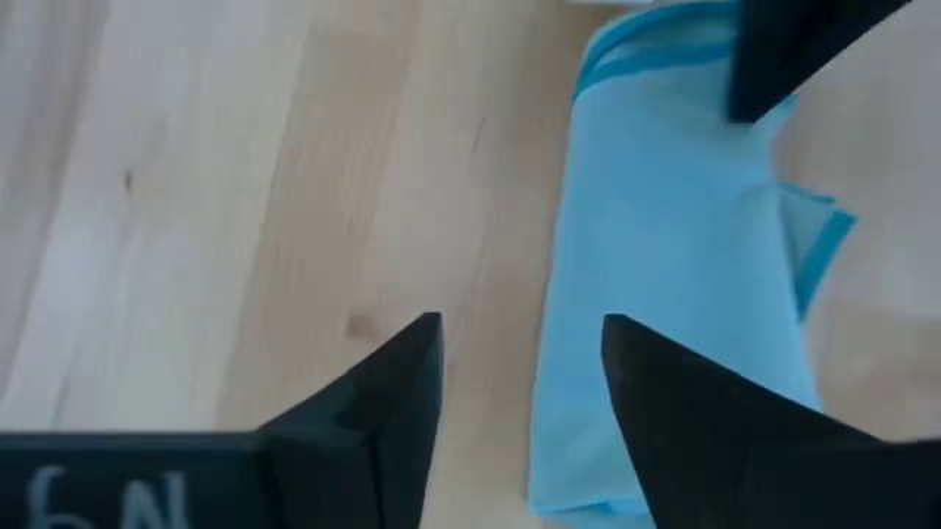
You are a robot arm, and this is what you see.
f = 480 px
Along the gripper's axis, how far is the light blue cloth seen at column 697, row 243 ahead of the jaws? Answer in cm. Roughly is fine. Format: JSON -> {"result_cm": 7}
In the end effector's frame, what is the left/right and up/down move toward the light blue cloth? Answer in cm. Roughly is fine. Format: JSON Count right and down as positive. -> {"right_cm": 7, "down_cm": 0}
